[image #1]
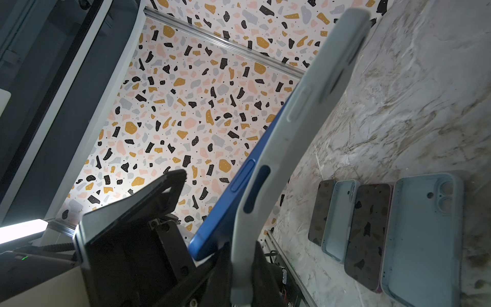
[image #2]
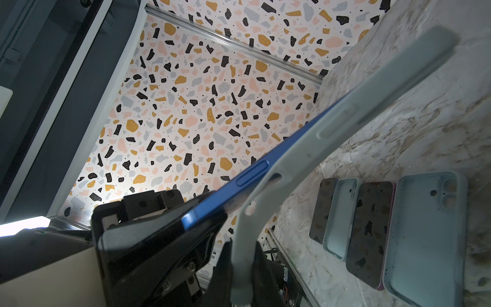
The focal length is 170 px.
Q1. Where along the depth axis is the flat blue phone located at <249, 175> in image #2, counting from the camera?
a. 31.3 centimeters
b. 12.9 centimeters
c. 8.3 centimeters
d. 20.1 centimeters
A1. c

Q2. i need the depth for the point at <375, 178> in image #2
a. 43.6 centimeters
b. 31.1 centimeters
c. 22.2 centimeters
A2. b

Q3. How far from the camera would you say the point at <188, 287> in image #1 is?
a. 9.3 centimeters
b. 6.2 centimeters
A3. a

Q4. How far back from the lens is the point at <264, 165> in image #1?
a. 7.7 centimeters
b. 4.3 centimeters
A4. a

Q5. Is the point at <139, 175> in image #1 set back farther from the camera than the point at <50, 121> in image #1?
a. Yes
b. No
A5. b

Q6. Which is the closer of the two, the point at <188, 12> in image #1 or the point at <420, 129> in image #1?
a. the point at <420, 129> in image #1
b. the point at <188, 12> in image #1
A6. a

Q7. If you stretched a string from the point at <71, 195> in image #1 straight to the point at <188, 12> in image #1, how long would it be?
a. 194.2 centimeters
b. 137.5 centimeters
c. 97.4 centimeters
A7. c

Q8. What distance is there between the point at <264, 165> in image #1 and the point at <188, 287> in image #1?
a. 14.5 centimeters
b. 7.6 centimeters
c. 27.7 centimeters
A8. b

